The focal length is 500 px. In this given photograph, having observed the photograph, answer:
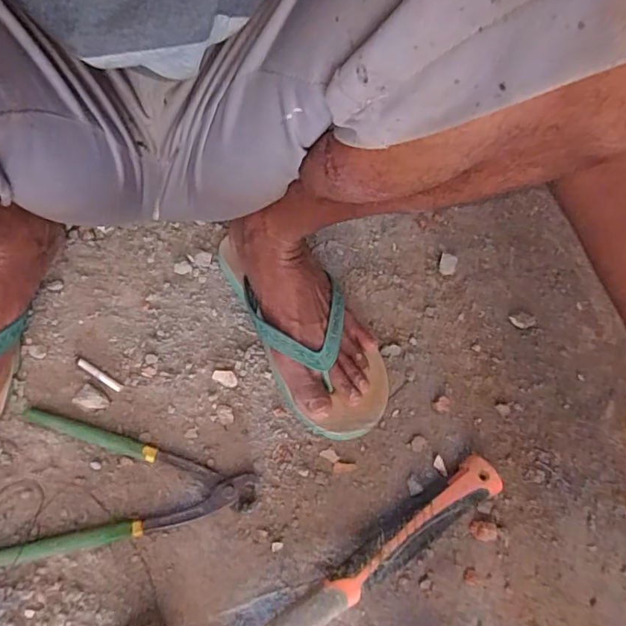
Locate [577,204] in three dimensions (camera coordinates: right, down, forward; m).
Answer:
(0.183, -0.076, 0.363)

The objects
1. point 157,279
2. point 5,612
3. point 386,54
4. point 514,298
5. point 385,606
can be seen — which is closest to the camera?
point 386,54

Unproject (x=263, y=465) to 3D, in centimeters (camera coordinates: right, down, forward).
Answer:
(-4.7, 14.1, 45.2)

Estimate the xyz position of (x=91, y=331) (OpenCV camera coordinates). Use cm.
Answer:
(-22.8, 1.9, 49.0)

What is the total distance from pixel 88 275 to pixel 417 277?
1.233ft

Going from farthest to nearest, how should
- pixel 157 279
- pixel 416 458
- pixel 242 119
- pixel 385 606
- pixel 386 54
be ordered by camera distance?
pixel 157 279 → pixel 416 458 → pixel 385 606 → pixel 242 119 → pixel 386 54

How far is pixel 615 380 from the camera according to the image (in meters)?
0.56

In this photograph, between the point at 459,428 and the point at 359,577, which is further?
the point at 459,428

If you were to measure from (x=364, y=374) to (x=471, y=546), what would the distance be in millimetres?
174

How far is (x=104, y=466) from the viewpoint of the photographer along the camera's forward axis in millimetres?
425

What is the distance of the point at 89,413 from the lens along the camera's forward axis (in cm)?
44.3

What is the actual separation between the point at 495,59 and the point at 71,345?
0.45 metres

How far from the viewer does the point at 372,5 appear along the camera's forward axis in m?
0.18

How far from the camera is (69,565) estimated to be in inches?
14.93

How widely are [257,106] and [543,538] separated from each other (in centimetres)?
43.8

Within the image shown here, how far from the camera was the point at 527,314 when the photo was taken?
0.59m

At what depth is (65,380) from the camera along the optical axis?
0.46m

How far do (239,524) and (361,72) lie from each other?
36.3 cm

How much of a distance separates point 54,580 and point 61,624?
1.25 inches

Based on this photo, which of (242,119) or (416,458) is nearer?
(242,119)

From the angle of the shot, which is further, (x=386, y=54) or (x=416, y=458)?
(x=416, y=458)

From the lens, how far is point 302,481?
0.45 meters

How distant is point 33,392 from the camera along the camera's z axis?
443mm
